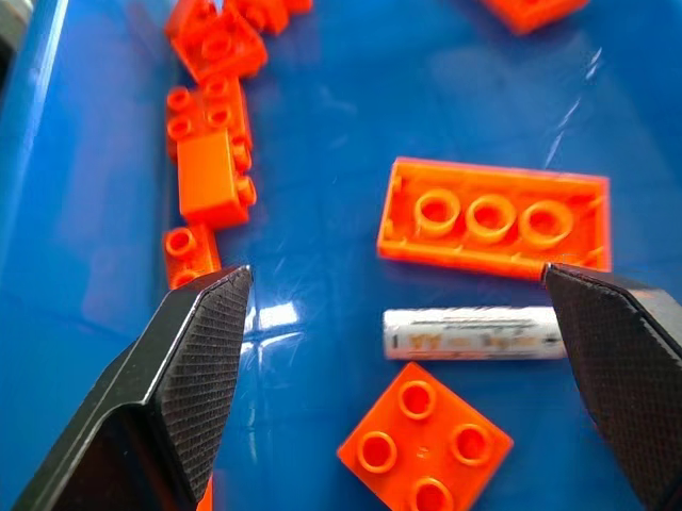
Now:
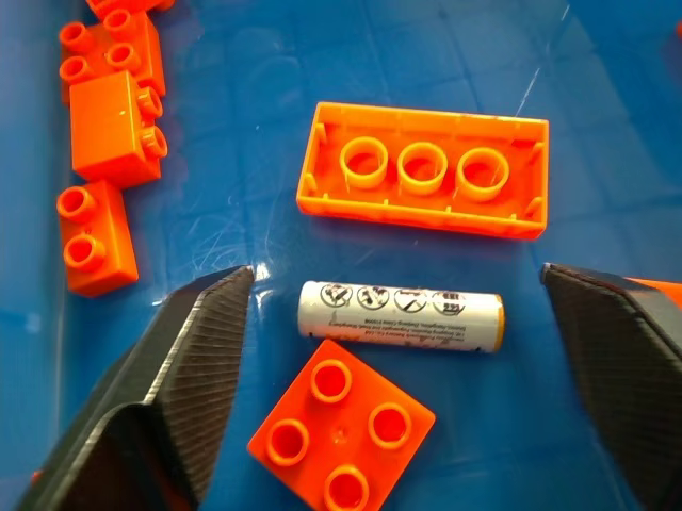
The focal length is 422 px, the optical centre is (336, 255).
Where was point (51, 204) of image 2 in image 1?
[157, 244]
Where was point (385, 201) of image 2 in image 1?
[458, 247]
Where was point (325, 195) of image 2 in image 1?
[404, 239]
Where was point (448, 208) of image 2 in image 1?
[515, 254]
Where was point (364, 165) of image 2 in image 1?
[436, 216]
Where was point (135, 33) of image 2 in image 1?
[231, 98]
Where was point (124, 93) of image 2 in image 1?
[223, 149]
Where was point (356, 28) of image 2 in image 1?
[422, 95]
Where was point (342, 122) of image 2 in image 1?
[417, 177]
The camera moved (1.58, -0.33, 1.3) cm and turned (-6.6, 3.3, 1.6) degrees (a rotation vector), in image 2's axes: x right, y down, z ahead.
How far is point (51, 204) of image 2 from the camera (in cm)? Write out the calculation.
In image 1: (157, 244)
Lens distortion: small
Corrected for the turn = (157, 244) rotated by (6.6, -3.3, -1.6) degrees = (125, 200)
Parallax in x = 125 - 51 = 74 px
Pixels from centre = 125 - 336 = -211 px
Depth = (focal length * move right - pixels from centre * move ahead) / parallax = (422 * 1.58 - (-211) * 1.3) / 74 = (666.76 - (-274.3)) / 74 = 941.06 / 74 = 12.7 cm
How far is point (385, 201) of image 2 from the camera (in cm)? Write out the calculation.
In image 1: (458, 247)
Lens distortion: small
Corrected for the turn = (458, 247) rotated by (6.6, -3.3, -1.6) degrees = (432, 195)
Parallax in x = 432 - 385 = 47 px
Pixels from centre = 432 - 336 = 96 px
Depth = (focal length * move right - pixels from centre * move ahead) / parallax = (422 * 1.58 - 96 * 1.3) / 47 = (666.76 - 124.8) / 47 = 541.96 / 47 = 11.5 cm
